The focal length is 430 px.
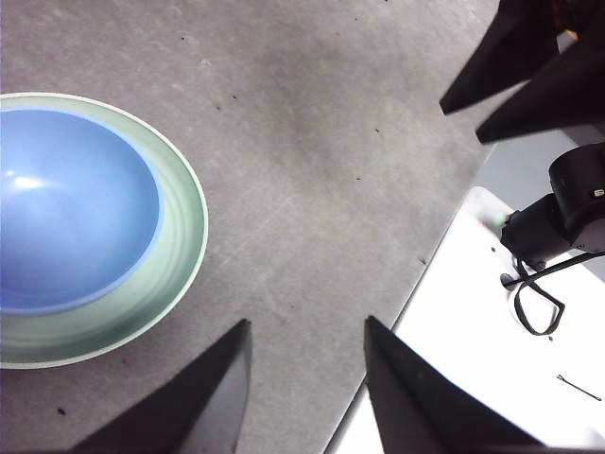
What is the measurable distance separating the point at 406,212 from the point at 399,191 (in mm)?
25

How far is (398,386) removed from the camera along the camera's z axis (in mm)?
87

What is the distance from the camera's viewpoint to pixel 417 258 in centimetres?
42.7

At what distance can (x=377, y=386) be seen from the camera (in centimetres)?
10.4

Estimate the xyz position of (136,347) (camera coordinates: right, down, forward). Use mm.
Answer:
(-117, 82, 293)

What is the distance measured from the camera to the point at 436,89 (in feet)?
1.901

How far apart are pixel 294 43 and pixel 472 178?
0.266 metres

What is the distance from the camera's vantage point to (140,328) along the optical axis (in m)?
0.260

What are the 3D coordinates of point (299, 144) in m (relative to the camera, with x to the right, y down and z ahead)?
(-0.010, -0.084, 0.432)

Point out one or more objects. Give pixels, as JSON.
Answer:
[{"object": "black cable", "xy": [533, 303]}]

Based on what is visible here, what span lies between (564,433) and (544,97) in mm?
369

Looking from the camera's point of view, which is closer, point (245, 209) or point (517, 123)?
point (517, 123)

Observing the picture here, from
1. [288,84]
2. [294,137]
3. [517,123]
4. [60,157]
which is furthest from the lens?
[288,84]

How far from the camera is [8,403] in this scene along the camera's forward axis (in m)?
0.250

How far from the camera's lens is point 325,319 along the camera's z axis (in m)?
0.357

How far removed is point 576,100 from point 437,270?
28.7 cm

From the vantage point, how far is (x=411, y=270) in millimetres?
417

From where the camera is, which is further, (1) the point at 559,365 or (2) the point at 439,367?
(1) the point at 559,365
